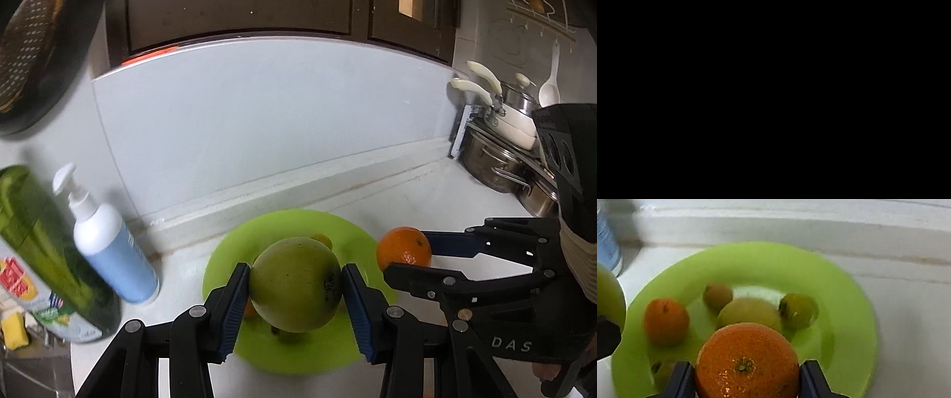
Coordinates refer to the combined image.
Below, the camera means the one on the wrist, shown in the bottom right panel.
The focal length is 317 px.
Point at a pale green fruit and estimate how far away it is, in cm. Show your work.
Position in the image: (750, 313)
Endpoints: (720, 311), (780, 315)
Apparent size = sqrt((780 - 720)^2 + (315 - 311)^2) = 60 px
Physical size: about 4.5 cm
Depth = focal length * physical size / apparent size = 317 * 4.5 / 60 = 23.8 cm
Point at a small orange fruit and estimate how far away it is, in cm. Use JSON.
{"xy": [666, 321], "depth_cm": 24.9}
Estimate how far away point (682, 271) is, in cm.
31.4
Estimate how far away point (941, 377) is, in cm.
21.4
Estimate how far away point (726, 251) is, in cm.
32.3
